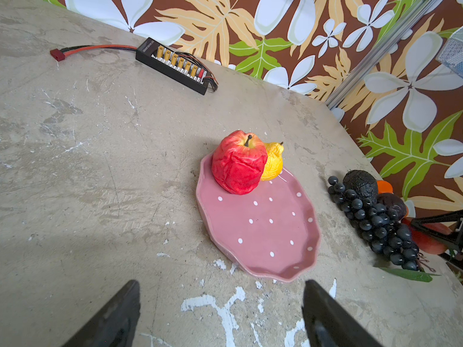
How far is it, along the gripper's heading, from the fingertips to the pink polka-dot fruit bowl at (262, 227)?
15.3 centimeters

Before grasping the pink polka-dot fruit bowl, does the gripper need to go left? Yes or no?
no

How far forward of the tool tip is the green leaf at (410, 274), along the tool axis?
16.4 centimeters

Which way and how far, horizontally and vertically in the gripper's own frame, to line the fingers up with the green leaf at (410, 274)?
right by 30.7 centimeters, down by 19.1 centimeters

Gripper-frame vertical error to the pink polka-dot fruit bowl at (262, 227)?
down by 9.1 centimeters

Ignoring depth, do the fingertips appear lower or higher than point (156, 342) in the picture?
higher

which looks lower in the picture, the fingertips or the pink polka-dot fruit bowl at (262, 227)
the fingertips

